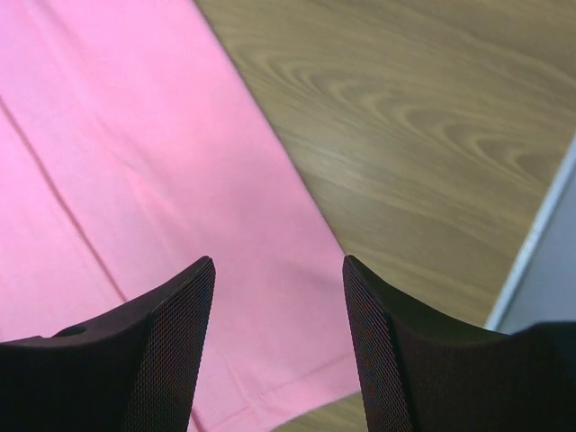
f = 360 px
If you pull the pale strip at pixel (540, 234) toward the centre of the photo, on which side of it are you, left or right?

Left

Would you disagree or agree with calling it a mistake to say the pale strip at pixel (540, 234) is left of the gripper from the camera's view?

Agree

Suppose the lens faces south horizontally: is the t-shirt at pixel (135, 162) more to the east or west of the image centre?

East

